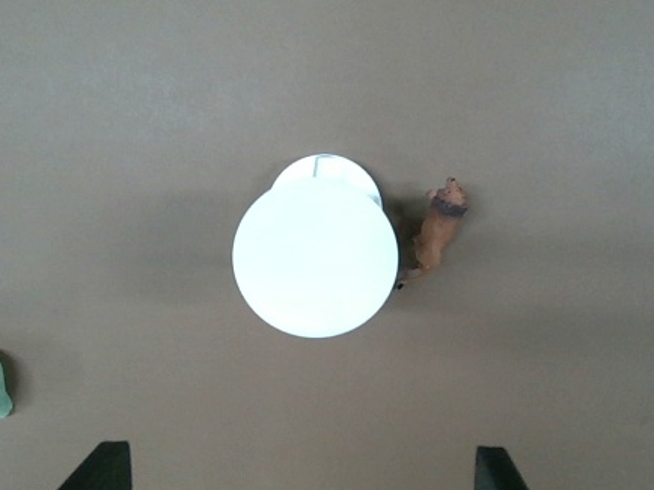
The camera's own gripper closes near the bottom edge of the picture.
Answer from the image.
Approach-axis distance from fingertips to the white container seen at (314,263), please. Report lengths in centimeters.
25.0 centimeters

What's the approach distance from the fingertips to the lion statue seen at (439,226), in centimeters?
40.9 centimeters

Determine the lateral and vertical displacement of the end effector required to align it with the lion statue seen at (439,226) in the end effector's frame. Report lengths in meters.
0.105 meters right, 0.058 meters up

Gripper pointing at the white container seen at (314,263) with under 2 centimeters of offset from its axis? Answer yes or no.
no

